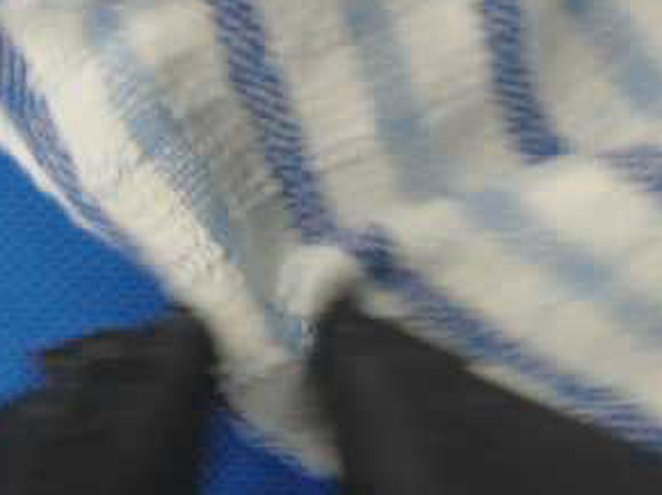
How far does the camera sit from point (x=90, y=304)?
16.1 centimeters.
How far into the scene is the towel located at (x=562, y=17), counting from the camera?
17.0 centimeters.
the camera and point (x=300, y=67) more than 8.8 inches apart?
No.
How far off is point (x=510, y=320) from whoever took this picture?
16.9 centimeters.
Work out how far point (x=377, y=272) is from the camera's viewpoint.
16.7 centimeters.
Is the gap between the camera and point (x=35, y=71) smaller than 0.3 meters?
Yes.
